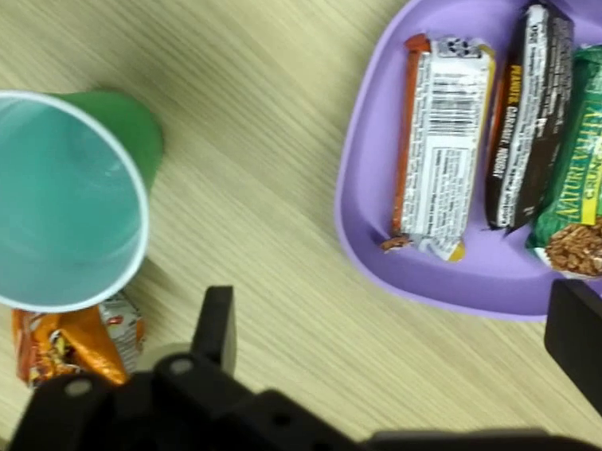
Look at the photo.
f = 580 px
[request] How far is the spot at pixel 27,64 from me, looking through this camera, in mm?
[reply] 318
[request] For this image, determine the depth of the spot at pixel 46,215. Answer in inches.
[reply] 11.4
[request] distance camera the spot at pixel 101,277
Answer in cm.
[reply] 25.1
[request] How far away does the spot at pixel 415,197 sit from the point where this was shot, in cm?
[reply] 32.1
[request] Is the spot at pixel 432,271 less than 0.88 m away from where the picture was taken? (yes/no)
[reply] Yes
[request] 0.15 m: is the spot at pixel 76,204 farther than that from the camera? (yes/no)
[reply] Yes
